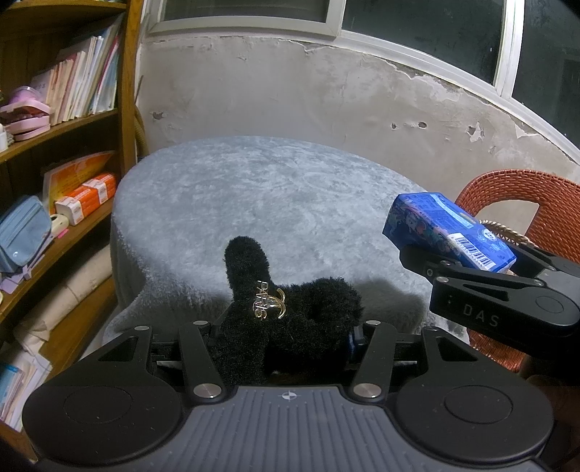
Pixel <270, 92> from the peeling plaster wall seen at <326, 91>, distance? 21.5 centimeters
Which would the camera see as farther away: the black fluffy hair clip seen at <290, 312> or pixel <463, 251>? pixel <463, 251>
Depth-wise, which is further back, pixel <212, 292> or the round table seen at <254, 203>? the round table seen at <254, 203>
